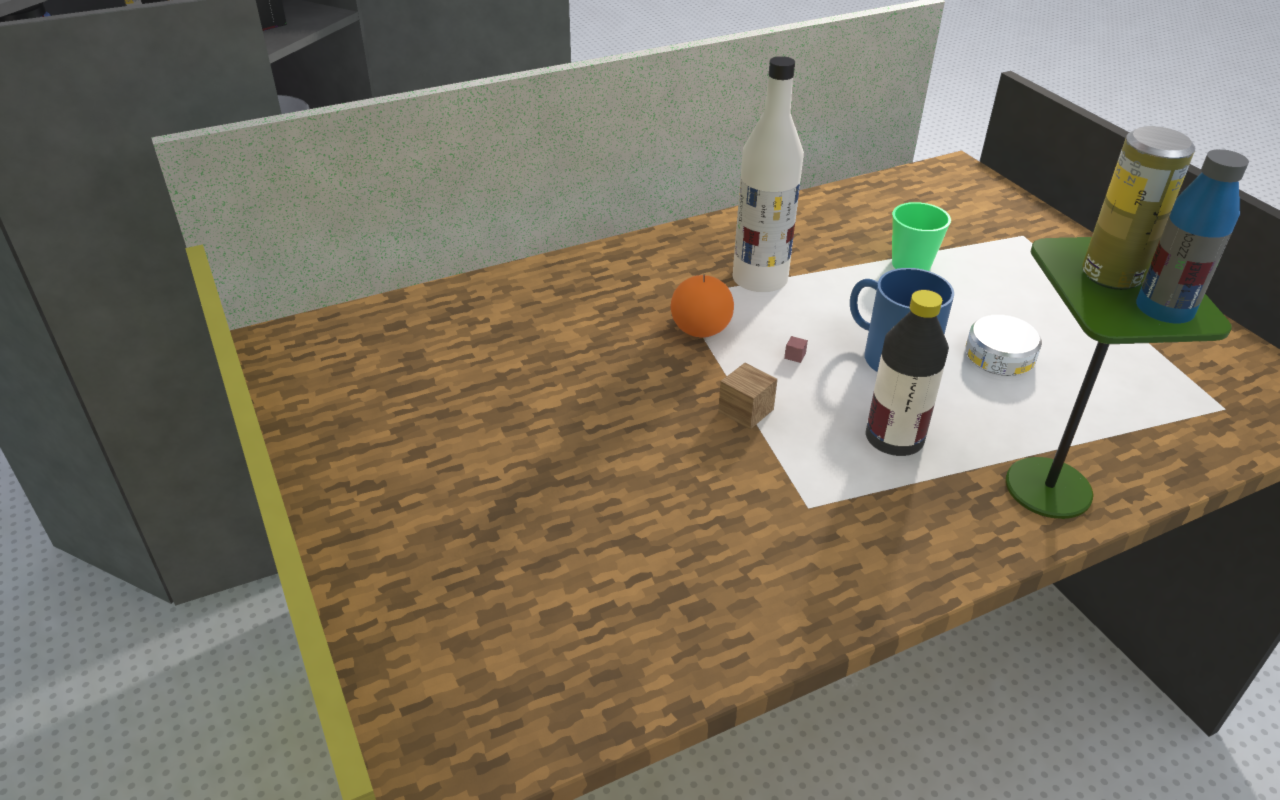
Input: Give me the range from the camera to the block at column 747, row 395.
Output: 112 centimeters
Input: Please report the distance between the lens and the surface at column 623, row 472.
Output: 109 centimeters
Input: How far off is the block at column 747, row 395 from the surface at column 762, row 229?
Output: 28 centimeters
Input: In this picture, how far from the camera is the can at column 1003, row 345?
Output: 121 centimeters
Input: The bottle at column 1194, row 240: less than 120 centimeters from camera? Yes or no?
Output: yes
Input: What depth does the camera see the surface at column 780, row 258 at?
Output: 133 centimeters
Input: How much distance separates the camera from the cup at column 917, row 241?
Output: 135 centimeters
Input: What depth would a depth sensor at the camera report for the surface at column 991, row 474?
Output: 110 centimeters
